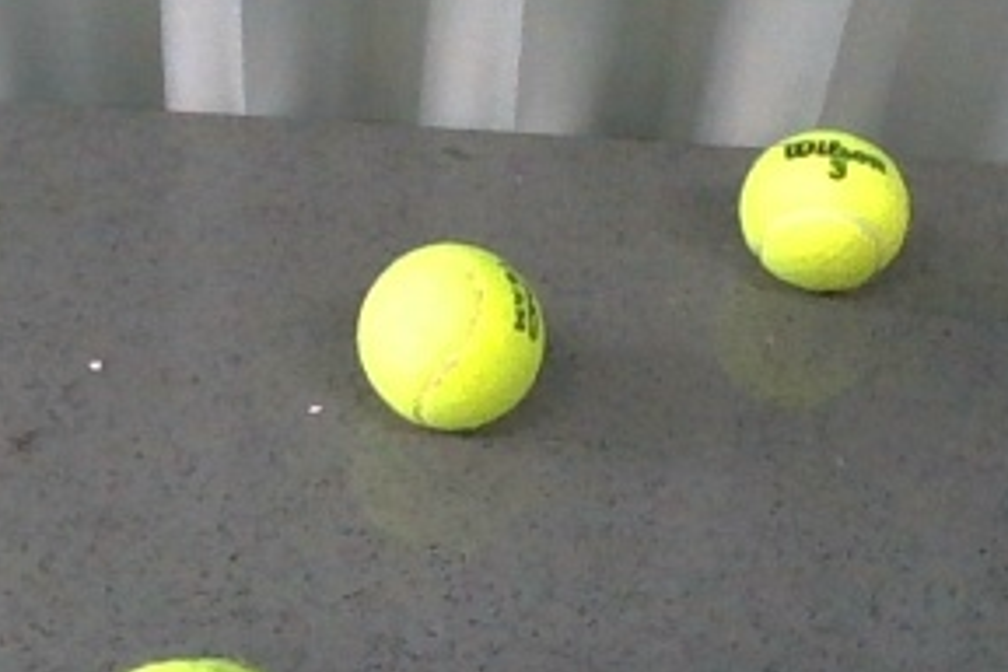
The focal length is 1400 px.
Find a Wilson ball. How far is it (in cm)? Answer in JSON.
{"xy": [449, 334], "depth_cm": 48.0}
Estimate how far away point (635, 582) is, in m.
0.454
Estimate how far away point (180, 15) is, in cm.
68.7
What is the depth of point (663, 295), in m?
0.601
